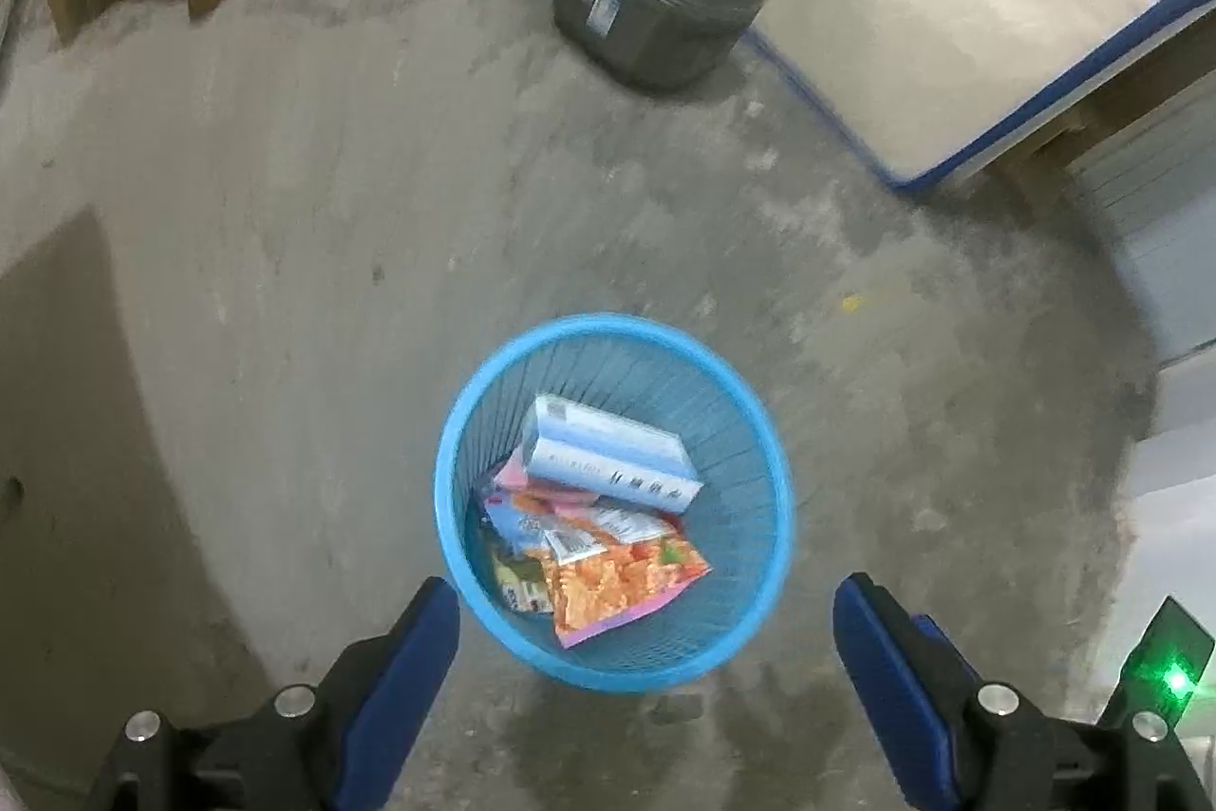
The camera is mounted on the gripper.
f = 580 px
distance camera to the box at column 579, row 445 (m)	0.410
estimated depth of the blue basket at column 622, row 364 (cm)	44.2
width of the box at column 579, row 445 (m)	0.059
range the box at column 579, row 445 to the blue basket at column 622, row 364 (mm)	75
